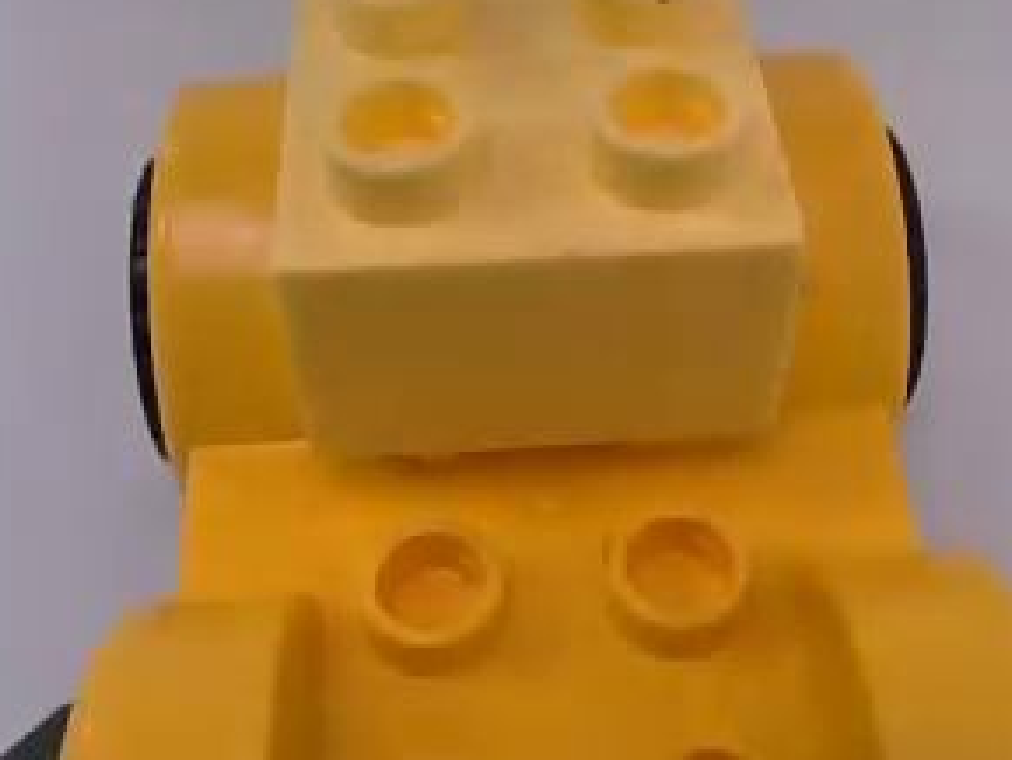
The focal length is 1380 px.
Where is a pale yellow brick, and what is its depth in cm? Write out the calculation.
Location: (541, 260)
Edges: (278, 199), (792, 177)
Span in the image = √((792 − 278)² + (199 − 177)²) = 514 px
Physical span ≈ 3.3 cm
Distance from the camera = focal length × physical span ÷ span in the image = 1380 × 3.3 ÷ 514 = 8.9 cm
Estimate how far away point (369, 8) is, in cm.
9.4
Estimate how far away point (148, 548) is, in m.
0.115
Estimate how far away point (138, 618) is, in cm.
8.4
